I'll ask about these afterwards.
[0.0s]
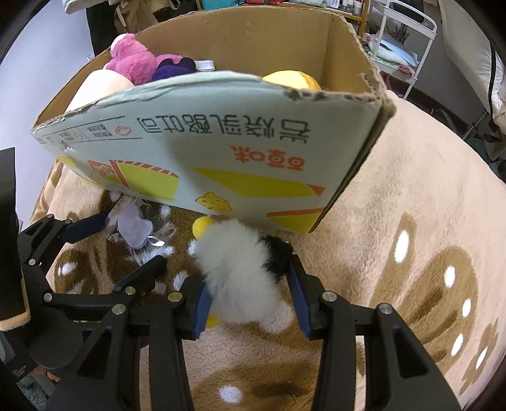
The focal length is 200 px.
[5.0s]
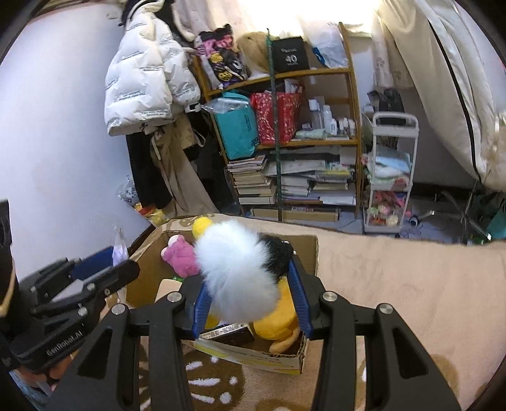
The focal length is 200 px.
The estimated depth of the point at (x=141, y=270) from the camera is 24.7 cm.
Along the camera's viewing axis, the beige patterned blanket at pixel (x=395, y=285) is 22.9 cm out.
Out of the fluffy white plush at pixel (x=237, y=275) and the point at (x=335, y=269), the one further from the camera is the point at (x=335, y=269).
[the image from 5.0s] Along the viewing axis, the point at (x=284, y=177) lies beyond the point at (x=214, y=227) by 86.8 cm.
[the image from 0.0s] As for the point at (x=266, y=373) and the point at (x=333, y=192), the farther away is the point at (x=266, y=373).
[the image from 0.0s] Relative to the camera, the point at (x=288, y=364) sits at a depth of 10.9 cm.
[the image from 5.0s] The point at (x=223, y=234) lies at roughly 9.7 cm from the camera.
